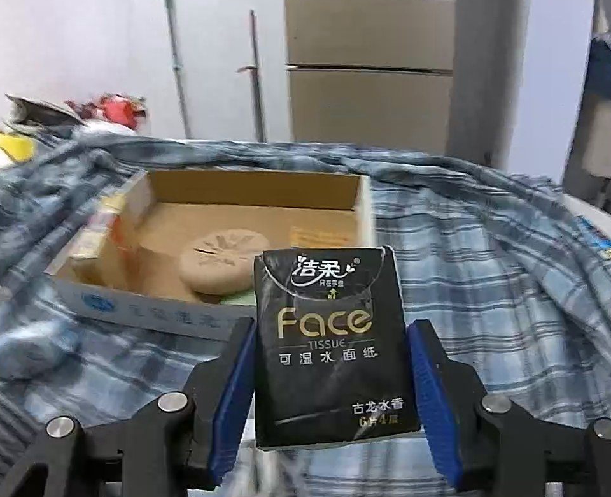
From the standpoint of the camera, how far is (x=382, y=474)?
18.2 centimetres

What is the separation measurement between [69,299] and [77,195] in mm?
202

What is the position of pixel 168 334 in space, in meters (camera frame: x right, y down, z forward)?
(-0.099, 0.063, 0.267)

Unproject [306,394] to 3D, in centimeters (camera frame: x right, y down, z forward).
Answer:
(0.0, 4.1, 10.5)

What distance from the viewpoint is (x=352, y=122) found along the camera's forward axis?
1.213 metres

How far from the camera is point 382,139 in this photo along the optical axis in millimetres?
1228

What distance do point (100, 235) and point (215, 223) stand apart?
13.2cm

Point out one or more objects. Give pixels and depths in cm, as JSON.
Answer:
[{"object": "black tissue pack", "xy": [333, 343], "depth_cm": 11.1}, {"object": "cardboard box", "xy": [127, 305], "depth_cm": 25.2}]

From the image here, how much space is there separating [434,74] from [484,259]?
94.7cm

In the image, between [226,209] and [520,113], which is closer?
[226,209]

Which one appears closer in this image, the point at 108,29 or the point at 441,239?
the point at 441,239

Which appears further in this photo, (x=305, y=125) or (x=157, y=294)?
(x=305, y=125)

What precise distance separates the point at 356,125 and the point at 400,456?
1.153 metres

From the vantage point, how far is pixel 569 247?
0.274m

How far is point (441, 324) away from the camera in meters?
0.267

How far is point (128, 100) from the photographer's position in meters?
2.829

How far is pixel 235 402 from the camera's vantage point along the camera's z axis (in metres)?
0.086

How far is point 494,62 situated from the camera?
133.1 centimetres
